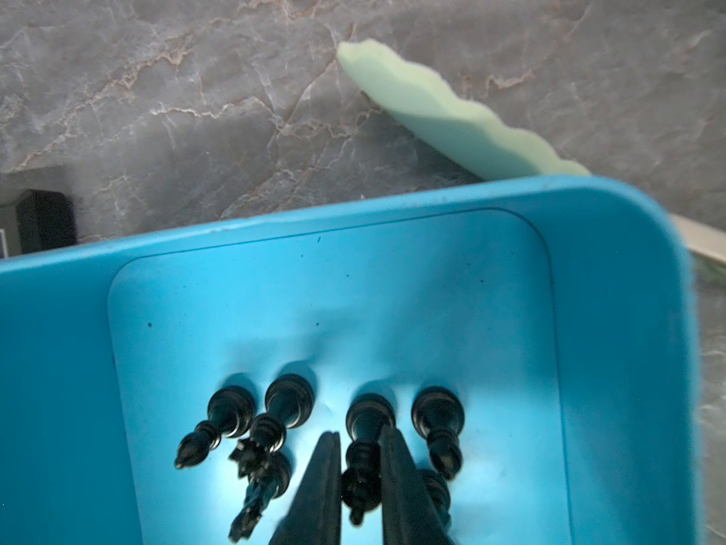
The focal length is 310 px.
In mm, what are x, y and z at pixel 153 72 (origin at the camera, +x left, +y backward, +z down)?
(87, -125, -78)

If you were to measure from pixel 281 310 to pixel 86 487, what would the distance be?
9.6cm

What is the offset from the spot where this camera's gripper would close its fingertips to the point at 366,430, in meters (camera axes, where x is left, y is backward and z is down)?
(-0.004, -0.016, 0.004)

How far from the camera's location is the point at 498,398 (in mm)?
116

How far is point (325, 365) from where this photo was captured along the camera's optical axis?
123 mm

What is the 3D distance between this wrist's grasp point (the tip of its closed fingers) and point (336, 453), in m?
0.015

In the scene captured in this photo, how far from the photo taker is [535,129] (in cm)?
11.1

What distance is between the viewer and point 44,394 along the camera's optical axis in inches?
4.08

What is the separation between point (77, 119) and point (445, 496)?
0.210 m

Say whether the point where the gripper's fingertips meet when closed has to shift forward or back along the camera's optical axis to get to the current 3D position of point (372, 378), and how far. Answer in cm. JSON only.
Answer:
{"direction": "forward", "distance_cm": 2.6}

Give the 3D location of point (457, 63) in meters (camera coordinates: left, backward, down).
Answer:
(-0.035, -0.112, -0.072)

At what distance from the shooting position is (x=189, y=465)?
9.8cm

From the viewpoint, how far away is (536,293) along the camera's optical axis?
4.41 inches

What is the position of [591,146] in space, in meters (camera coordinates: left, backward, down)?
(-0.081, -0.109, -0.042)

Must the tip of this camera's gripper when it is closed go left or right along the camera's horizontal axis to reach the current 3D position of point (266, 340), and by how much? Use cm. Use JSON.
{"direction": "left", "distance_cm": 3.7}

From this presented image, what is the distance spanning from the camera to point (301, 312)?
0.122 m

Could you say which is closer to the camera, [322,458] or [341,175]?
[322,458]

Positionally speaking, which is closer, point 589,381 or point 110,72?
point 589,381

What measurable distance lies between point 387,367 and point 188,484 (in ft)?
0.332

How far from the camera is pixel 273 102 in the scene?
4.73 inches

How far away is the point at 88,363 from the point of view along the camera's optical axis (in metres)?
0.120

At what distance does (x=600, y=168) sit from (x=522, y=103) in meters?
0.035

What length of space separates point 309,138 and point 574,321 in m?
0.112

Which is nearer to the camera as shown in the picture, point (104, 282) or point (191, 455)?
point (191, 455)

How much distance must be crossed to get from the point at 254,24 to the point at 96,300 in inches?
4.87
